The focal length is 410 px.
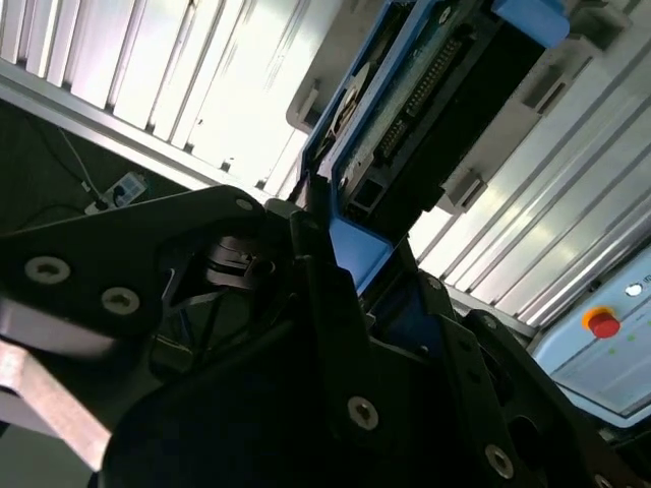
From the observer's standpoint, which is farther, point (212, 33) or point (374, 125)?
point (212, 33)

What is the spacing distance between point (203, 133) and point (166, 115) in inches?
1.49

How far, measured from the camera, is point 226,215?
99 millimetres

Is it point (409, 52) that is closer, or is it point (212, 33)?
point (409, 52)

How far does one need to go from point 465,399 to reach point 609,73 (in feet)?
1.346

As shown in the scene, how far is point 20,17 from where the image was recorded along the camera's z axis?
0.340 m

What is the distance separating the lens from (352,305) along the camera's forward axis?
0.284ft

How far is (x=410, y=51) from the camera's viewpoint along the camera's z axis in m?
0.126

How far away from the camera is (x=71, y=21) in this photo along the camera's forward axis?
0.341 m

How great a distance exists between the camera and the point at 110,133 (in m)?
0.391

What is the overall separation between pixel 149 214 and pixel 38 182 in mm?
1487

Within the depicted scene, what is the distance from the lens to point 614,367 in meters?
0.515

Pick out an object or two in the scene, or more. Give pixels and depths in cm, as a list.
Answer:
- disk (427, 113): 10.7 cm
- red round button (603, 323): 44.9 cm

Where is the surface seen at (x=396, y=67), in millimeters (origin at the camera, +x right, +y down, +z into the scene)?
(24, -57, 131)

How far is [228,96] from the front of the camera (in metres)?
0.374

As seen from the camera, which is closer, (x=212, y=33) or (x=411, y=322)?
(x=411, y=322)

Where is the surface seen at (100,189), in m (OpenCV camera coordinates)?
(-0.717, -0.169, 1.287)

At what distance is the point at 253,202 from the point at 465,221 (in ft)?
1.227
